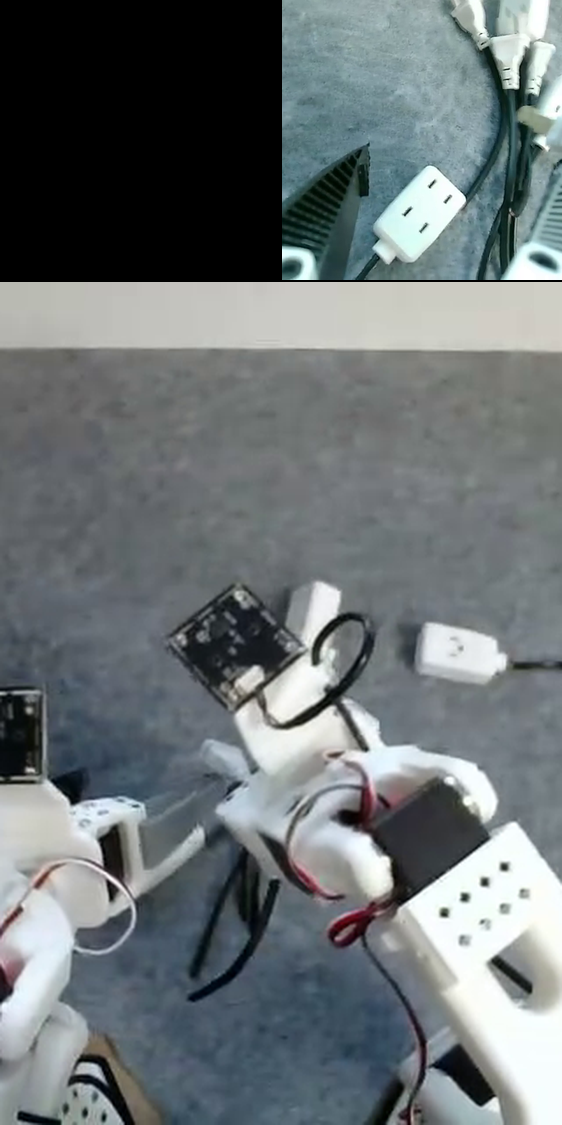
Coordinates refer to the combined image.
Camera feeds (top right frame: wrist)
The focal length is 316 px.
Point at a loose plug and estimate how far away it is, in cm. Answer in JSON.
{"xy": [470, 10], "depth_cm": 23.0}
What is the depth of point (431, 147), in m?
0.207
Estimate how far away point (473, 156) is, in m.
0.206
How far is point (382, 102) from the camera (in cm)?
21.5
